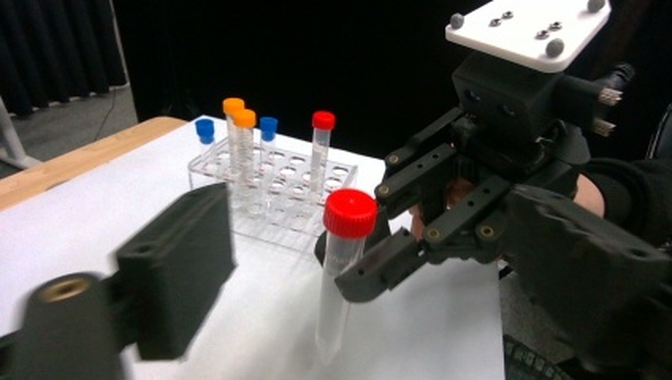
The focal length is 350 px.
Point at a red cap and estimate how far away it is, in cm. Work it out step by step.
Pixel: (351, 208)
Edge pixels: (324, 208), (374, 218)
Apparent span = sqrt((374 - 324)**2 + (218 - 208)**2) = 51 px
True span ~ 2.0 cm
Depth = focal length * true span / apparent span = 350 * 2.0 / 51 = 13.7 cm
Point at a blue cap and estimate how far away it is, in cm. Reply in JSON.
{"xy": [267, 122], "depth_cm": 33.1}
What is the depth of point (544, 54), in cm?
13.4
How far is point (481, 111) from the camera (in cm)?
17.3
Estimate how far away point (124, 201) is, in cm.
39.0
